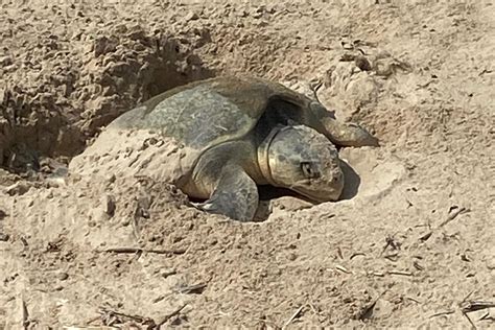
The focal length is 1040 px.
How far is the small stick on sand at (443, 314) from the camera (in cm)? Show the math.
Edge pixels: (430, 316), (455, 311)
Actual size ≈ 8.0 cm
Apparent size = √((455 − 430)² + (316 − 311)²) = 25 px
Distance from the camera = focal length × actual size ÷ apparent size = 1040 × 8.0 ÷ 25 = 332.8 cm
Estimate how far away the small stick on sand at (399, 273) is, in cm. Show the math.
Edge pixels: (386, 272), (412, 274)
Actual size ≈ 8.5 cm
Apparent size = √((412 − 386)² + (274 − 272)²) = 26 px
Distance from the camera = focal length × actual size ÷ apparent size = 1040 × 8.5 ÷ 26 = 340.0 cm
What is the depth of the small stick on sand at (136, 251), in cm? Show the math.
Edge pixels: (99, 250), (185, 252)
Actual size ≈ 29.3 cm
Apparent size = √((185 − 99)² + (252 − 250)²) = 86 px
Distance from the camera = focal length × actual size ÷ apparent size = 1040 × 29.3 ÷ 86 = 354.3 cm
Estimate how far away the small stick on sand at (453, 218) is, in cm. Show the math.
Edge pixels: (437, 226), (466, 208)
Actual size ≈ 12.4 cm
Apparent size = √((466 − 437)² + (226 − 208)²) = 34 px
Distance from the camera = focal length × actual size ÷ apparent size = 1040 × 12.4 ÷ 34 = 379.3 cm
